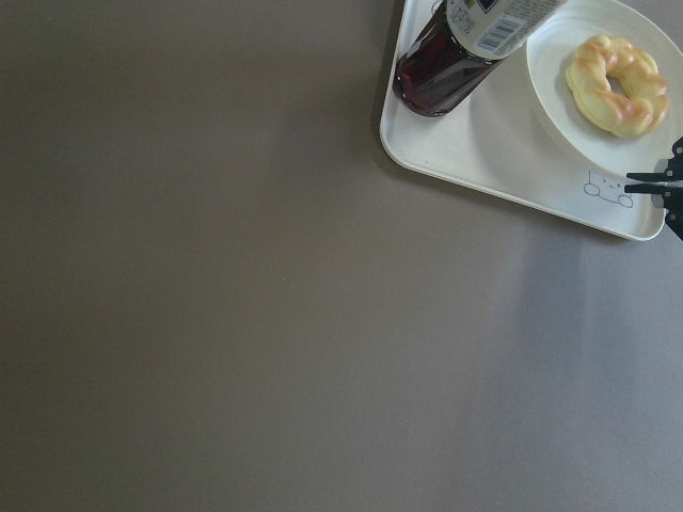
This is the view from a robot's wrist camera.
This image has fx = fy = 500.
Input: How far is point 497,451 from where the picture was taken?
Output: About 41.3 cm.
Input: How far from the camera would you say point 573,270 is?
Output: About 46.4 cm.
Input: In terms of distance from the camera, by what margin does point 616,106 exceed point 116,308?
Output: About 10.2 cm.
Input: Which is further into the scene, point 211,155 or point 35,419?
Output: Point 211,155.
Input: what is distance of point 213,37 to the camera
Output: About 40.4 cm.
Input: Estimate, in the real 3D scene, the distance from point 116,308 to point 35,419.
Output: About 8.6 cm.
